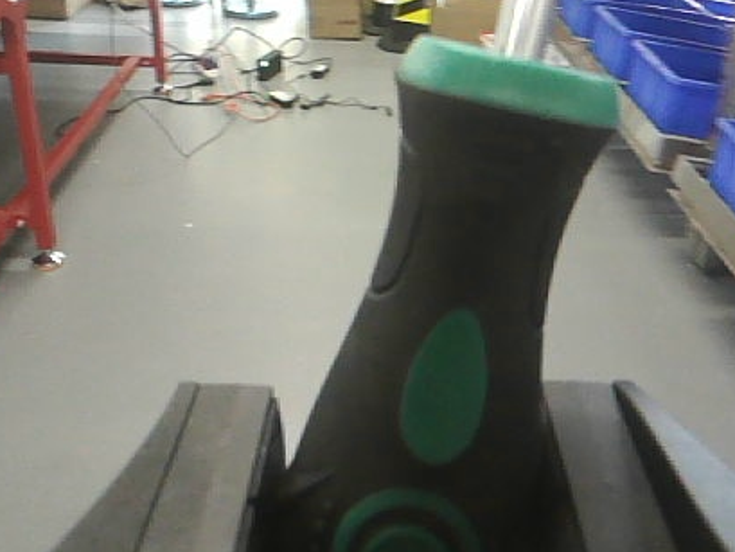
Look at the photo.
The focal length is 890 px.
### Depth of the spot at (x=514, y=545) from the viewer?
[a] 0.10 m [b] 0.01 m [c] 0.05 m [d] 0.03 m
[a]

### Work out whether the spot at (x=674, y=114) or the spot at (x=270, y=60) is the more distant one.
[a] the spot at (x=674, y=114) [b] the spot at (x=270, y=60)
[b]

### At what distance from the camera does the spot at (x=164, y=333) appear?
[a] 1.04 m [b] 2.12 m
[b]

